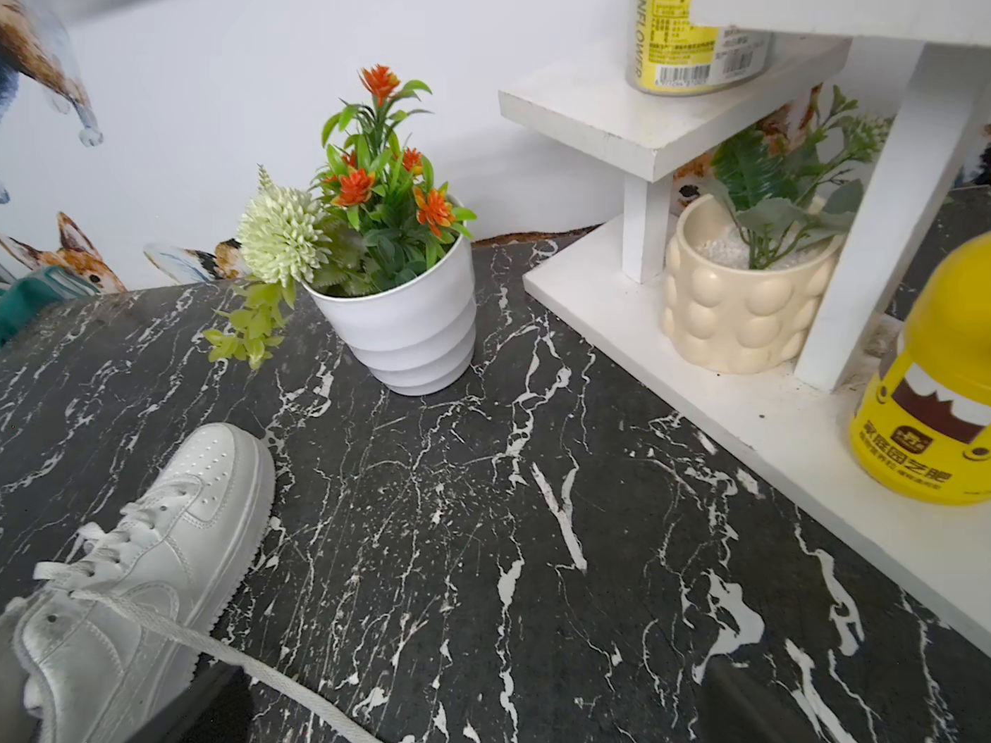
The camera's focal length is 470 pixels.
Input: After spinning the image half a turn, is the sneaker at (146, 575) on the left-hand side?
Output: No
Input: Is the sneaker at (146, 575) inside a full-height crop that spans from the image's right edge to the gripper?
Output: No
